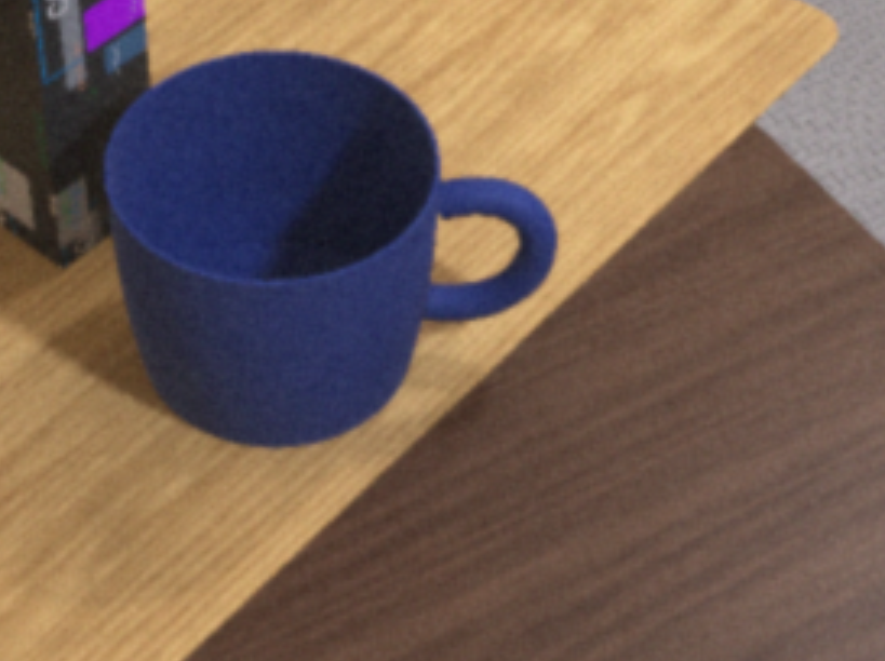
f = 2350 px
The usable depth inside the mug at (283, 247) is 0.065 metres.
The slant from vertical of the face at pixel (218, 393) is 7°.
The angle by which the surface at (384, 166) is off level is 87°.
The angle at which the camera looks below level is 48°.
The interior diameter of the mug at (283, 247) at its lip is 0.080 metres.
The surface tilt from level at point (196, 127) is 88°.
